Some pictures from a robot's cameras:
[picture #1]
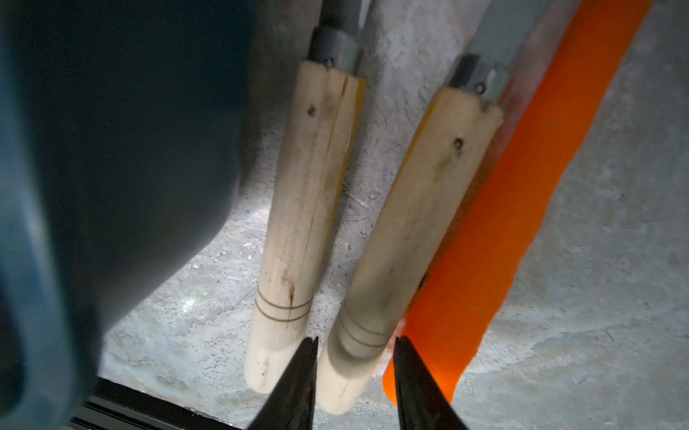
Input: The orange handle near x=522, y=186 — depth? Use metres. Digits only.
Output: 0.072
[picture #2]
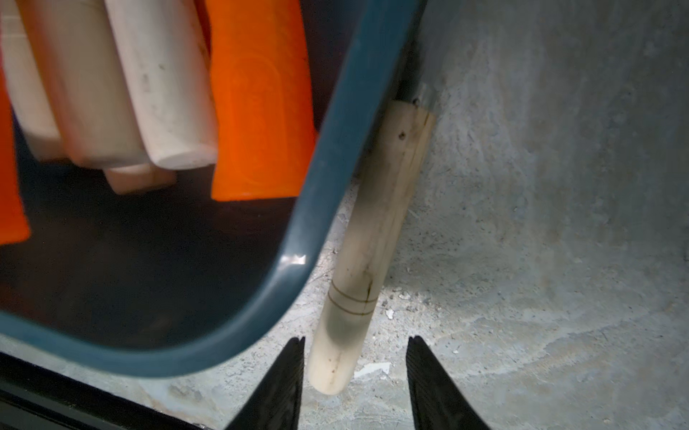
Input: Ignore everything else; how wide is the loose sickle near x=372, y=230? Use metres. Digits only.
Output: 0.022
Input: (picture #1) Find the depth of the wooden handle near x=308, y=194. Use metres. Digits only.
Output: 0.075
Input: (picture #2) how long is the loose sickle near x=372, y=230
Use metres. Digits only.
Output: 0.124
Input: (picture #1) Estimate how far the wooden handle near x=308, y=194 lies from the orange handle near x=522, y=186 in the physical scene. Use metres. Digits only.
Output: 0.064
